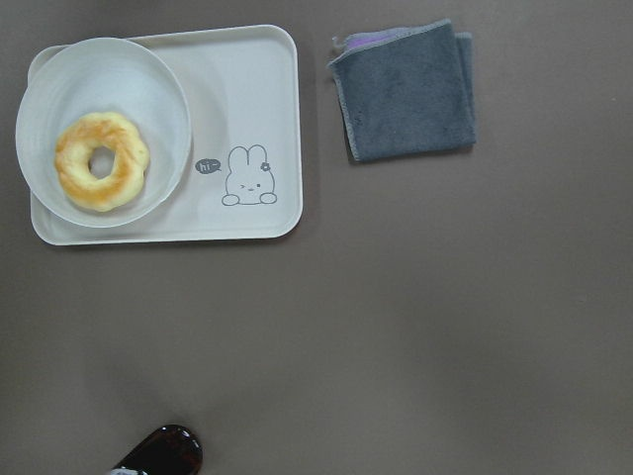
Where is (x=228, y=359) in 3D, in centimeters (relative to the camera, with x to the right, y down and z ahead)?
(-9.4, 13.1, 48.5)

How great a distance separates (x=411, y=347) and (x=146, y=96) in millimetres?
387

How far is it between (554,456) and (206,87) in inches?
20.19

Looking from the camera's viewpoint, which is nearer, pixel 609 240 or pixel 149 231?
pixel 609 240

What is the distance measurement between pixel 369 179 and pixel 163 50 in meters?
0.266

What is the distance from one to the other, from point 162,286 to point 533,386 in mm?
392

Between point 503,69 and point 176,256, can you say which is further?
point 176,256

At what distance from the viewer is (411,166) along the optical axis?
18.22 inches

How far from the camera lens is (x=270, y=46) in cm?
48.3

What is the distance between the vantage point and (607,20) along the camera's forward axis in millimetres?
438

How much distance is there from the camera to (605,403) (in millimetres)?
434

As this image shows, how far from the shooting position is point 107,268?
506mm

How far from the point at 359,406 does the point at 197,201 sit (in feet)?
0.895

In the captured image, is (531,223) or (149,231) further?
(149,231)

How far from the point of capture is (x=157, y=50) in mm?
501

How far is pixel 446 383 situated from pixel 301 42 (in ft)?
1.247

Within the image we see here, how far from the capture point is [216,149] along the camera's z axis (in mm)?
490

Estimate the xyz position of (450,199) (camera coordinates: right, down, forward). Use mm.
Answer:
(133, -37, 457)

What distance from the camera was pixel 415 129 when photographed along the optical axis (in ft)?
1.492

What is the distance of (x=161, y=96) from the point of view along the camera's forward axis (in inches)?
19.46

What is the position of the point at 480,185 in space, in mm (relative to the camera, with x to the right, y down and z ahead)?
(161, -50, 453)
